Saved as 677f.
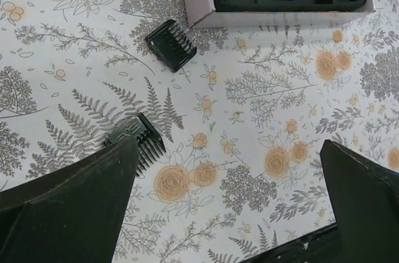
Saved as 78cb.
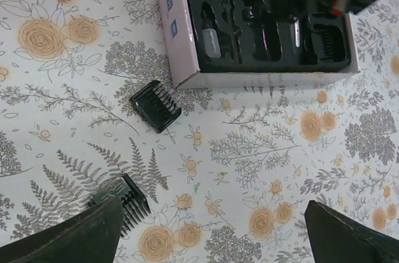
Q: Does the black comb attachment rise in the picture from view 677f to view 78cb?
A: No.
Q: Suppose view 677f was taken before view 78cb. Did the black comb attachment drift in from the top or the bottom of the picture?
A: The top.
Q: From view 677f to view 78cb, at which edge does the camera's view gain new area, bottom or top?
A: Top.
